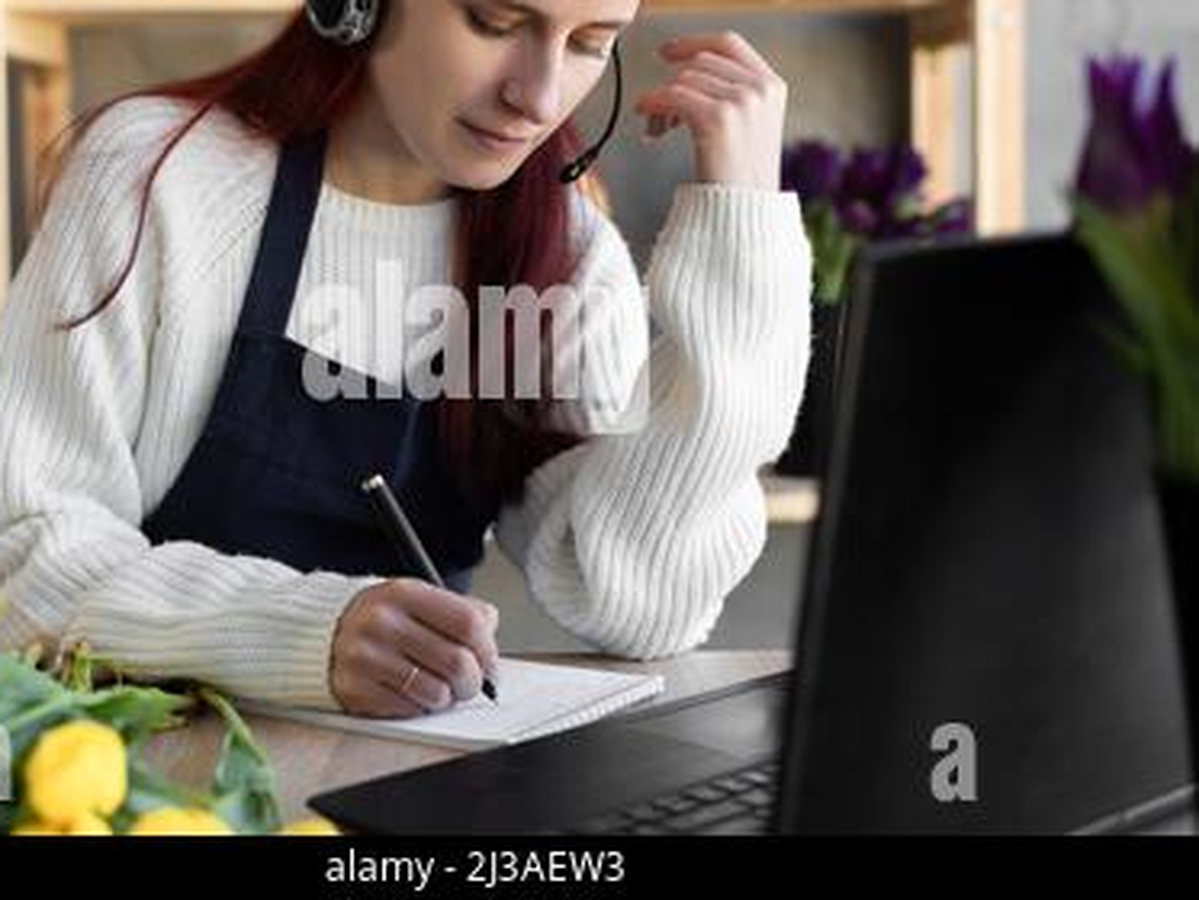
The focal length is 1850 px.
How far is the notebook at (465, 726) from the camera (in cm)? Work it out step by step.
Opposite edges: (238, 705), (663, 678)
Real size ≈ 21.7 cm
Size in the image = √((663 − 238)² + (705 − 678)²) = 426 px
Depth = focal length × real size / size in the image = 1850 × 21.7 / 426 = 94.2 cm
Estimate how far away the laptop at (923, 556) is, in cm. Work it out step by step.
Opposite edges: (313, 799), (1191, 799)
Real size ≈ 24.3 cm
Size in the image = 1191 − 313 = 878 px
Depth = focal length × real size / size in the image = 1850 × 24.3 / 878 = 51.2 cm
